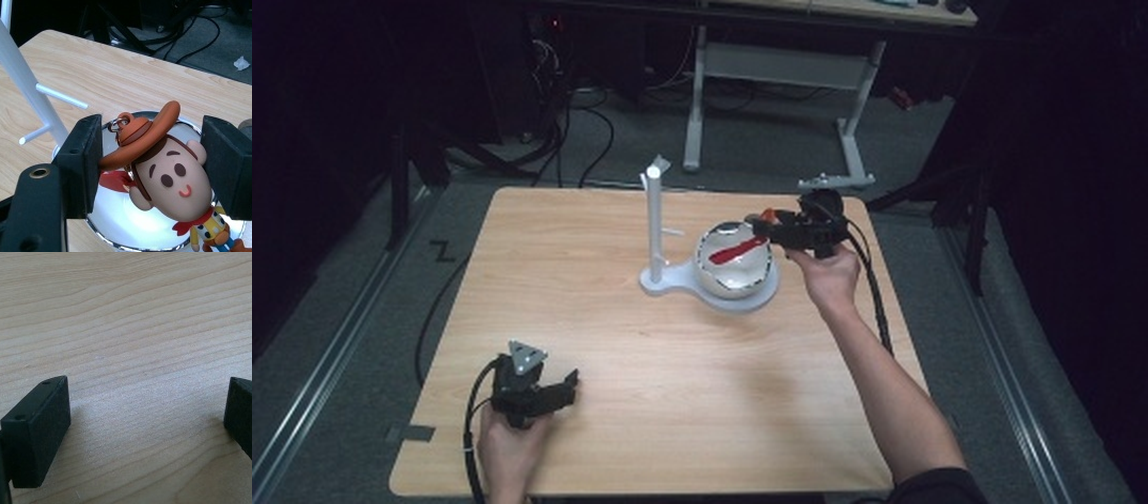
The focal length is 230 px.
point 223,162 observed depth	0.08m
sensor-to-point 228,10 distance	1.64m
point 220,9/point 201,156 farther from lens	point 220,9
